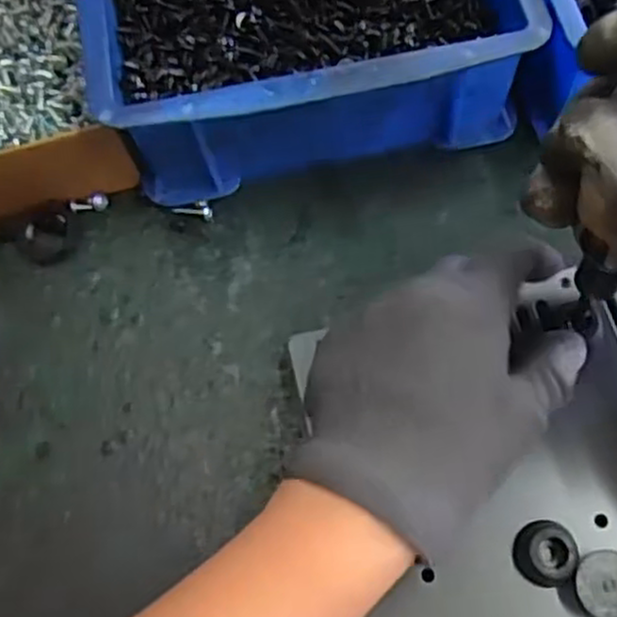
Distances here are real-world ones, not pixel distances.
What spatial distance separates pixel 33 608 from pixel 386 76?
0.271 m

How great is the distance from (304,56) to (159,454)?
194mm

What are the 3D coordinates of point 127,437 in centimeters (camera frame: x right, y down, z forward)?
(-8.3, 5.9, 35.5)

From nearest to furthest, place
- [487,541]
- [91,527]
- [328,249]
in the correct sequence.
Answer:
[487,541] < [91,527] < [328,249]

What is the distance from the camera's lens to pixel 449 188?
38.7 centimetres

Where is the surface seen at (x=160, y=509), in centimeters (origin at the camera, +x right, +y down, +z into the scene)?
(-6.5, 8.8, 34.0)

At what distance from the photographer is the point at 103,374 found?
36.5 centimetres

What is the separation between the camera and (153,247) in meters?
0.387

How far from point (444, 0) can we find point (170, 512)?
0.906 feet

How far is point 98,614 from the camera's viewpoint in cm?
32.9

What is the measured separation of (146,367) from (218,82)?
5.48 inches

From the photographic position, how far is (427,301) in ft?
0.923

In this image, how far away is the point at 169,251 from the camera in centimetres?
38.5

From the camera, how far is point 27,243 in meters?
0.388

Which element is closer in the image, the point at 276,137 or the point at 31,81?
the point at 276,137

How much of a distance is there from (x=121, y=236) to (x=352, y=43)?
15.3 centimetres

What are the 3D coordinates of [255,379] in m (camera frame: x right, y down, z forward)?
(-0.025, 0.034, 0.363)

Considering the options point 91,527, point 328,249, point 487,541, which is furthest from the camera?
point 328,249

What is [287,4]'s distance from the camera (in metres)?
0.362

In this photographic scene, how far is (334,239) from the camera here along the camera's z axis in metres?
0.381

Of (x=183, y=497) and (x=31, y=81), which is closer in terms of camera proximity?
(x=183, y=497)

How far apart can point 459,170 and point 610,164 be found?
0.644 ft
